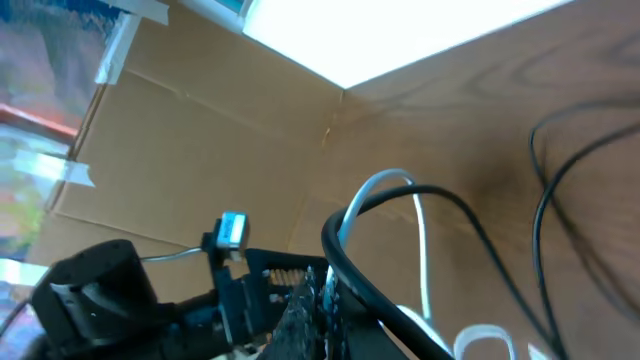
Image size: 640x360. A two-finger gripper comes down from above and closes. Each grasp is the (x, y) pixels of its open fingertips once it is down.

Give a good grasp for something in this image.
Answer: [[417, 272], [438, 270]]

